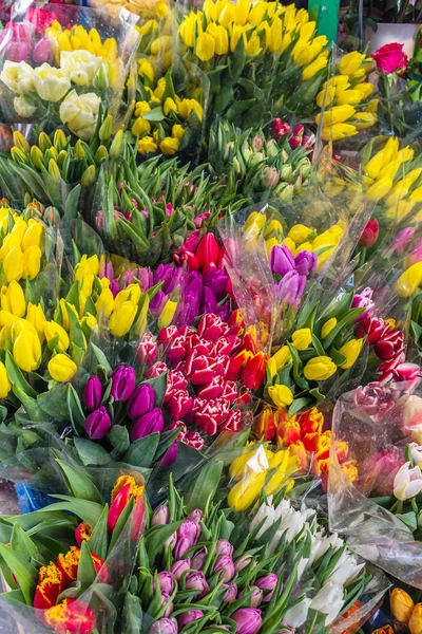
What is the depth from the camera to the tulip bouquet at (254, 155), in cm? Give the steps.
Edges: (206, 161), (311, 161)
True span across the line of sight ~ 22.0 cm
Span in the image = 311 - 206 = 105 px
Focal length ~ 680 px
Distance = focal length * true span / span in the image = 680 * 22.0 / 105 = 142.5 cm
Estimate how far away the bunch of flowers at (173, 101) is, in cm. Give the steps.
Edges: (178, 60), (178, 155)
True span across the line of sight ~ 21.0 cm
Span in the image = 155 - 60 = 95 px
Distance = focal length * true span / span in the image = 680 * 21.0 / 95 = 150.3 cm
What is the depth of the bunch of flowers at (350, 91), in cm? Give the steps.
Edges: (346, 53), (346, 138)
True span across the line of sight ~ 19.5 cm
Span in the image = 138 - 53 = 85 px
Distance = focal length * true span / span in the image = 680 * 19.5 / 85 = 156.0 cm
